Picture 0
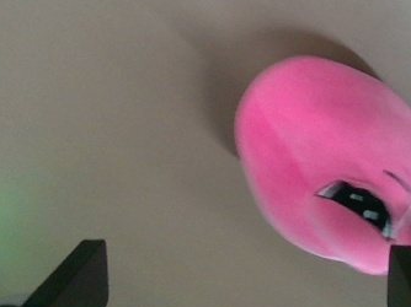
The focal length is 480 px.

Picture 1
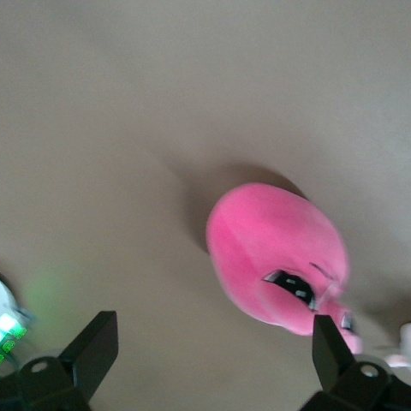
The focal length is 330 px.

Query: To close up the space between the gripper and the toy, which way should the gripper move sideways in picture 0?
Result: right
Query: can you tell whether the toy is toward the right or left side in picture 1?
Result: right
